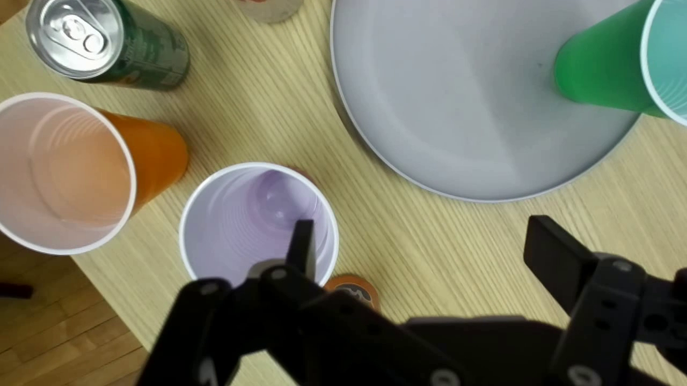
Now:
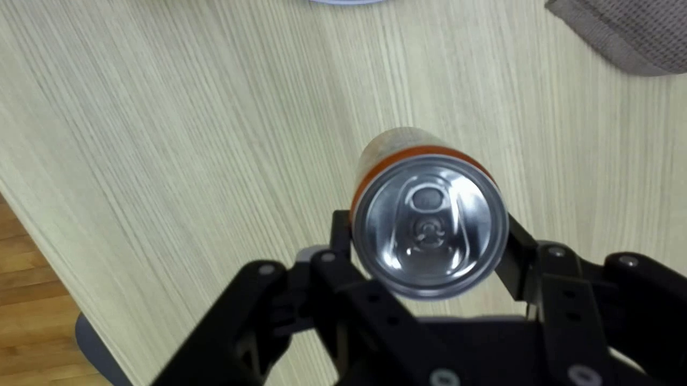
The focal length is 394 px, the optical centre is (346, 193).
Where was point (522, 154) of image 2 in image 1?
out of view
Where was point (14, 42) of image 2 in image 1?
hidden
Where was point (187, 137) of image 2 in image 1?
hidden
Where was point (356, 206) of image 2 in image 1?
moved
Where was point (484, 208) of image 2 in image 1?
moved
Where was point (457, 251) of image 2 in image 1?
out of view
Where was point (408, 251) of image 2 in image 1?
out of view
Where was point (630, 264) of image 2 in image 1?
on the gripper
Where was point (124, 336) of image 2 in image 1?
out of view
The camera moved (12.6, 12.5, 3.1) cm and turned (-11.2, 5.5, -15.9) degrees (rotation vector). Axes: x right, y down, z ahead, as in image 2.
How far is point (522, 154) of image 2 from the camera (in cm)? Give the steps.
Match in image 1: out of view, so can't triangulate
Depth by eye ~ 37.3 cm
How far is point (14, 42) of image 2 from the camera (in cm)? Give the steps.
Match in image 1: hidden, so can't triangulate
Depth by eye ~ 33.6 cm
